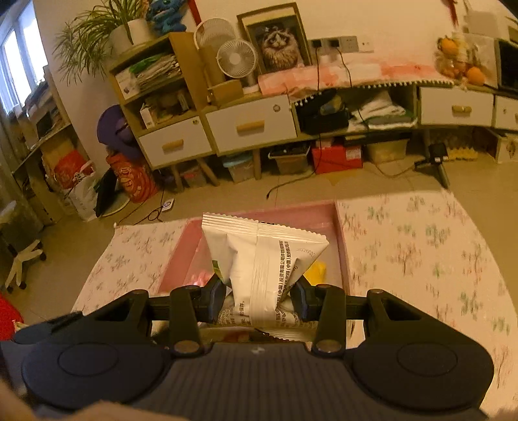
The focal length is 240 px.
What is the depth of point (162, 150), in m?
1.103
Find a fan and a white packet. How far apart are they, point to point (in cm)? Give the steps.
Fan: at (236, 57), depth ≈ 87.8 cm
White packet: at (258, 257), depth ≈ 11.8 cm
Difference across the image ≈ 73.6 cm
Depth difference = 87.8 − 11.8 = 76.0 cm
Distance = √(difference across the image² + depth difference²) = √(73.6² + 76.0²) = 105.8 cm
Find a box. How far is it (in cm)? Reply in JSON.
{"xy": [337, 157], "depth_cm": 101.0}
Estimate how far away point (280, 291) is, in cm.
11.0
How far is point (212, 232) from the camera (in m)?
0.126
